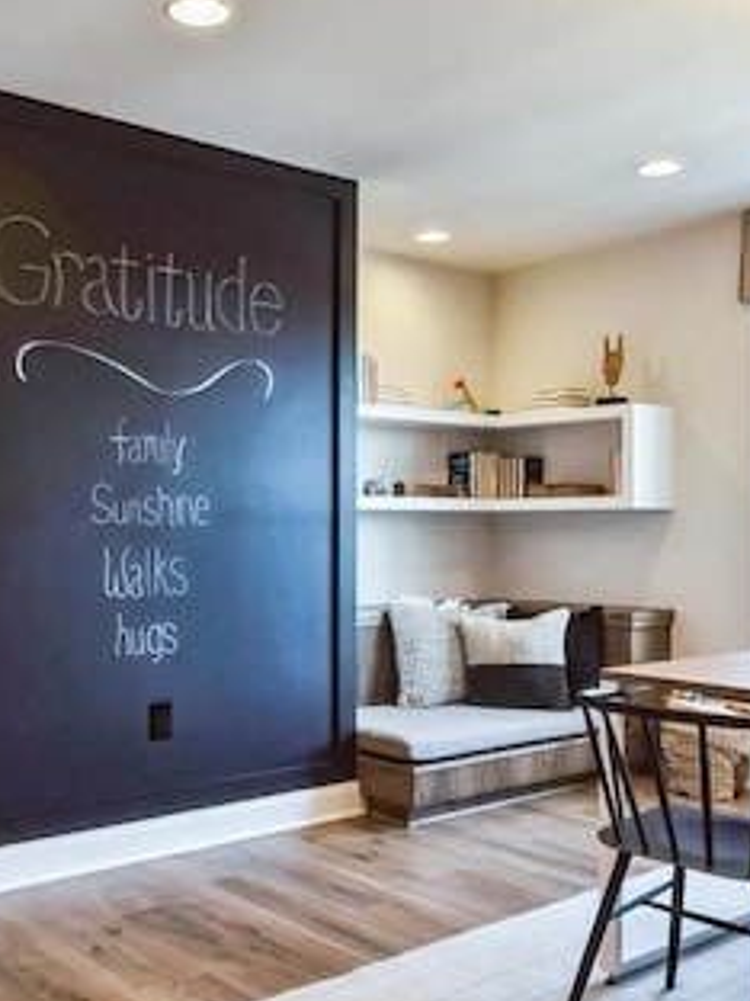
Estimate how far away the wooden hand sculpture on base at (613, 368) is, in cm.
510.7
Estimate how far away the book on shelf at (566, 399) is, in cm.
515.0
